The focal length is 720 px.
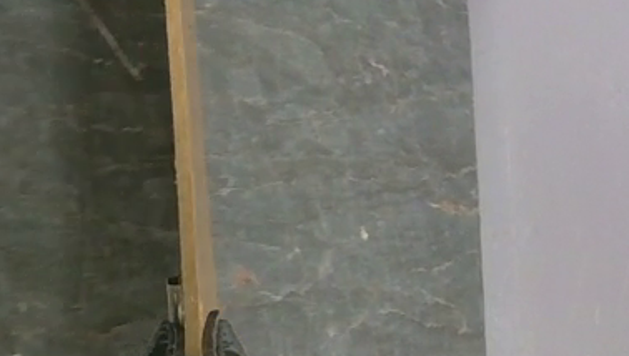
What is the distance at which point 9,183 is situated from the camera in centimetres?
34.2

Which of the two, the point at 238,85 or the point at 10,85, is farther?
the point at 238,85

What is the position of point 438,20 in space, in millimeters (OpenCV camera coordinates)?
(107, -139, 689)

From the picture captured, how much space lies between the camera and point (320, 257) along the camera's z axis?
0.487 m

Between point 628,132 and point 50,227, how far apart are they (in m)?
0.474

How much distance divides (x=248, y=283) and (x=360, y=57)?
230mm

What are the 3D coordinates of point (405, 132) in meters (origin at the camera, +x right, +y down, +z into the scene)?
(0.070, -0.035, 0.602)

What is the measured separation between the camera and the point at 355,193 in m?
0.534

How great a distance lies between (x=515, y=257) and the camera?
65.1 centimetres

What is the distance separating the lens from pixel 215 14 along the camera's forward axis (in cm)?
48.2

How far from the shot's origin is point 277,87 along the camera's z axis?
19.90 inches

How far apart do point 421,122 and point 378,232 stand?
125 mm

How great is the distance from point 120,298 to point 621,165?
1.414 feet

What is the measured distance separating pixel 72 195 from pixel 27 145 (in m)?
0.034

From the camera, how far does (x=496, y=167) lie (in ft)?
2.265

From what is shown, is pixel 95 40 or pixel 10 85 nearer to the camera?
pixel 10 85

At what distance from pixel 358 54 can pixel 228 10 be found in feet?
0.428

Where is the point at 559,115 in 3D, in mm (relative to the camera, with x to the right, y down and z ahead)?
(210, -52, 675)

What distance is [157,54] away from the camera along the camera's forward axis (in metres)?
0.438

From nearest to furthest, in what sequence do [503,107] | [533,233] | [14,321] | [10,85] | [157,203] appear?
[14,321] < [10,85] < [157,203] < [533,233] < [503,107]

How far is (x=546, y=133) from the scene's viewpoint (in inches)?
26.66

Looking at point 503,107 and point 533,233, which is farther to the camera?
point 503,107

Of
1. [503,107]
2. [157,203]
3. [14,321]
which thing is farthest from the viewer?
[503,107]
